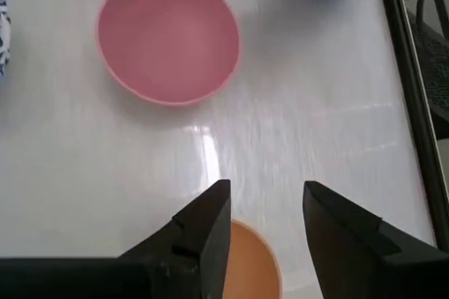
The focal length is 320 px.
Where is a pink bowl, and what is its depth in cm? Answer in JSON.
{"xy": [167, 26], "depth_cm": 39.4}
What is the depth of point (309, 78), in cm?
48.4
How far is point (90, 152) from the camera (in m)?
0.37
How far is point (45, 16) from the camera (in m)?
0.38
